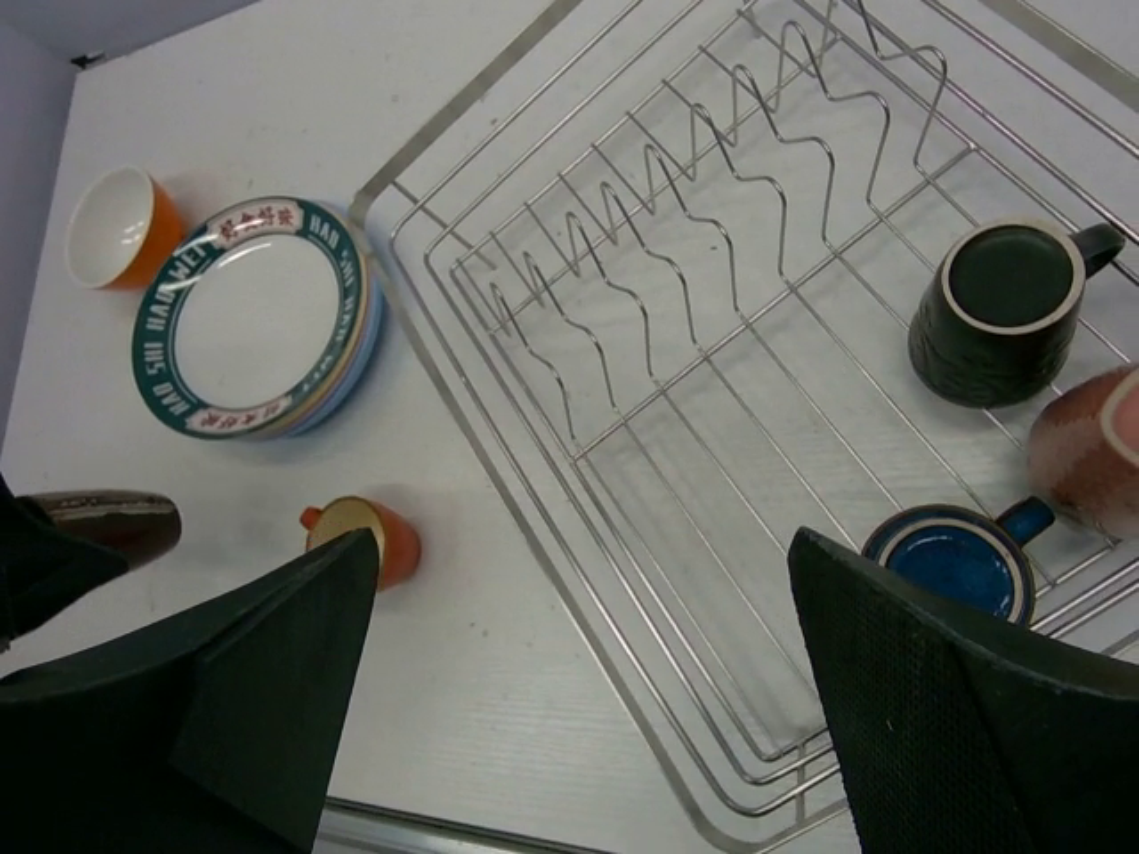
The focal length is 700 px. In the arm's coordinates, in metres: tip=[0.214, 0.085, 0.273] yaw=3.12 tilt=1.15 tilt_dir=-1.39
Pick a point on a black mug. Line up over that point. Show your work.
Black mug: at (995, 303)
Spot straight below the gripper: (779, 568)
Offset right in the picture ≈ 0.105 m
Offset up in the picture ≈ 0.095 m
Picture right, in the arm's axes = (cos(yaw), sin(yaw)) = (cos(3.12), sin(3.12)) = (-1.000, 0.022)
Picture up, in the arm's axes = (-sin(yaw), cos(yaw)) = (-0.022, -1.000)
Move = offset right × picture right + offset up × picture up = 0.105 × (-1.000, 0.022) + 0.095 × (-0.022, -1.000) = (-0.107, -0.093) m
Target = tip + move = (0.214, 0.085) + (-0.107, -0.093) = (0.107, -0.008) m
Length of the move = √((-0.107)² + (-0.093)²) = 0.142 m
Already lined up (within 0.02 m)? 0.142 ≥ 0.02, so no
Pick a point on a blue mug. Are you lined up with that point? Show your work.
Blue mug: at (953, 555)
Spot straight below the gripper: (779, 568)
Offset right in the picture ≈ 0.080 m
Offset up in the picture ≈ 0.000 m
Picture right, in the arm's axes = (cos(yaw), sin(yaw)) = (cos(3.12), sin(3.12)) = (-1.000, 0.022)
Picture up, in the arm's axes = (-sin(yaw), cos(yaw)) = (-0.022, -1.000)
Move = offset right × picture right + offset up × picture up = 0.080 × (-1.000, 0.022) + 0.000 × (-0.022, -1.000) = (-0.080, 0.002) m
Target = tip + move = (0.214, 0.085) + (-0.080, 0.002) = (0.134, 0.087) m
Length of the move = √((-0.080)² + 0.002²) = 0.080 m
Lined up (within 0.02 m)? 0.080 ≥ 0.02, so no
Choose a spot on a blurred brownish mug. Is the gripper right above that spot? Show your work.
Blurred brownish mug: at (1093, 443)
Spot straight below the gripper: (779, 568)
Offset right in the picture ≈ 0.129 m
Offset up in the picture ≈ 0.038 m
Picture right, in the arm's axes = (cos(yaw), sin(yaw)) = (cos(3.12), sin(3.12)) = (-1.000, 0.022)
Picture up, in the arm's axes = (-sin(yaw), cos(yaw)) = (-0.022, -1.000)
Move = offset right × picture right + offset up × picture up = 0.129 × (-1.000, 0.022) + 0.038 × (-0.022, -1.000) = (-0.130, -0.035) m
Target = tip + move = (0.214, 0.085) + (-0.130, -0.035) = (0.084, 0.050) m
Length of the move = √((-0.130)² + (-0.035)²) = 0.135 m
Lined up (within 0.02 m)? 0.135 ≥ 0.02, so no
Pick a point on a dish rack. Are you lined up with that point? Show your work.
Dish rack: at (712, 443)
Spot straight below the gripper: (779, 568)
Offset right in the picture ≈ -0.034 m
Offset up in the picture ≈ 0.072 m
Picture right, in the arm's axes = (cos(yaw), sin(yaw)) = (cos(3.12), sin(3.12)) = (-1.000, 0.022)
Picture up, in the arm's axes = (-sin(yaw), cos(yaw)) = (-0.022, -1.000)
Move = offset right × picture right + offset up × picture up = -0.034 × (-1.000, 0.022) + 0.072 × (-0.022, -1.000) = (0.032, -0.073) m
Target = tip + move = (0.214, 0.085) + (0.032, -0.073) = (0.246, 0.012) m
Length of the move = √(0.032² + (-0.073)²) = 0.080 m
Lined up (within 0.02 m)? 0.080 ≥ 0.02, so no
